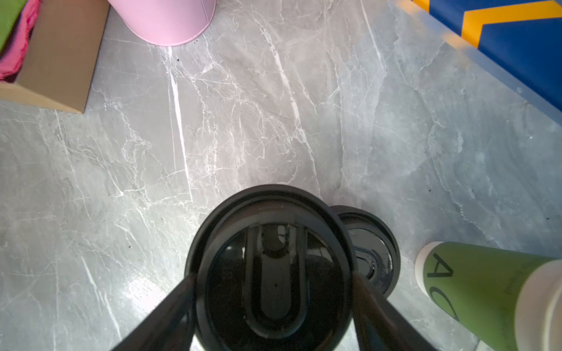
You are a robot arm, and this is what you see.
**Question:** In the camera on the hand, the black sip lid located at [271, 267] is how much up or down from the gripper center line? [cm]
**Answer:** up: 1.4 centimetres

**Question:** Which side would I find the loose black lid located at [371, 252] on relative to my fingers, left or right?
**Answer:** right

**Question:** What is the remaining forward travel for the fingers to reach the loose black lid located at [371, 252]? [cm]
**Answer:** roughly 6.0 centimetres

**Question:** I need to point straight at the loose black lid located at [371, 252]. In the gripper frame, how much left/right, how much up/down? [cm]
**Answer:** right: 8.6 centimetres, down: 5.0 centimetres

